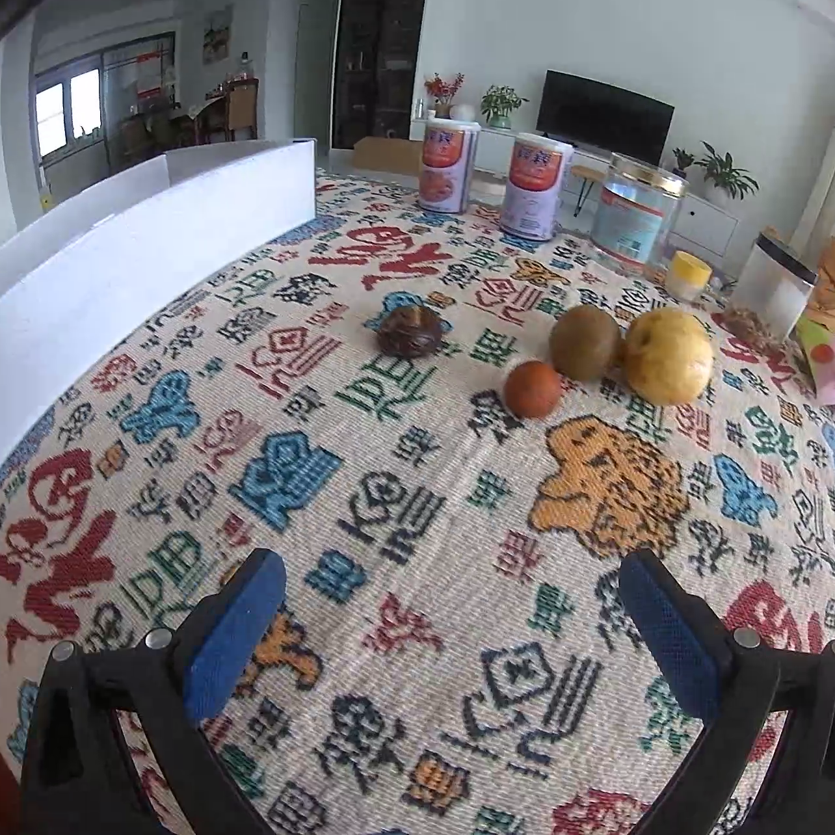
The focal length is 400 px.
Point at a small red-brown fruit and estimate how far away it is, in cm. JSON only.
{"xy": [533, 390], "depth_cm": 20.6}
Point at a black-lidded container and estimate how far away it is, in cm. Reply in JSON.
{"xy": [776, 289], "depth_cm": 29.3}
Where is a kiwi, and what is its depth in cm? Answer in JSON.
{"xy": [584, 341], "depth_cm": 22.7}
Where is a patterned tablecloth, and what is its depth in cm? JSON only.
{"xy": [379, 484], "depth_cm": 18.6}
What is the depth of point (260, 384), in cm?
21.8
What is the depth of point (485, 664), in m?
0.136
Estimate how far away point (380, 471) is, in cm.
19.0
